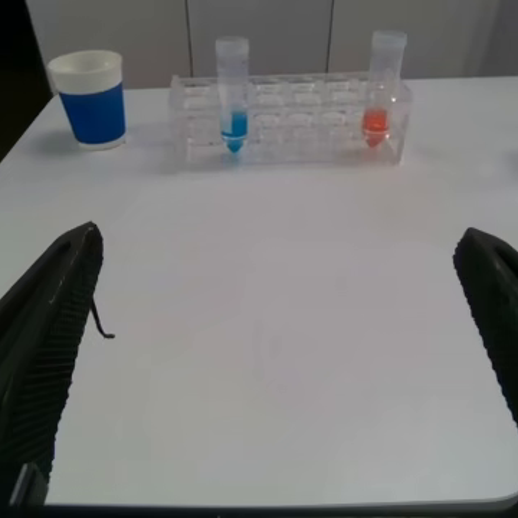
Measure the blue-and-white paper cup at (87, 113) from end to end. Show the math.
Actual size ~ 10.8 cm
Edges: (84, 51), (89, 148)
Apparent size = sqrt((89 - 84)**2 + (148 - 51)**2) = 97 px
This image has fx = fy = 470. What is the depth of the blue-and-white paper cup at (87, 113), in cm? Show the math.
Distance from the camera = focal length * actual size / apparent size = 470 * 10.8 / 97 = 52.3 cm
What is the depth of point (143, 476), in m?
0.247
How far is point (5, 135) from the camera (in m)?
2.281
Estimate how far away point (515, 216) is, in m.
0.410
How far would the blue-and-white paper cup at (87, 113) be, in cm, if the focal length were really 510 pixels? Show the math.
Distance from the camera = focal length * actual size / apparent size = 510 * 10.8 / 97 = 56.8 cm
